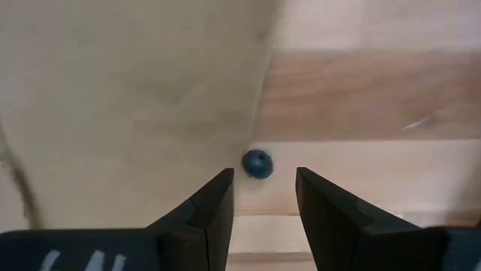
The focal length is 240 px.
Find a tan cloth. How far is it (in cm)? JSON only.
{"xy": [131, 74], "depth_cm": 10.4}
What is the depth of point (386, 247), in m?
0.048
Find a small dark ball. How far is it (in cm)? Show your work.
Location: (258, 165)
Endpoints: (242, 164), (272, 164)
Apparent span = 272 - 242 = 30 px
Actual span ~ 1.5 cm
Depth = focal length * actual span / apparent span = 240 * 1.5 / 30 = 12.0 cm
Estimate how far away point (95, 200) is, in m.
0.134
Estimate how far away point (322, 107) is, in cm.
11.6
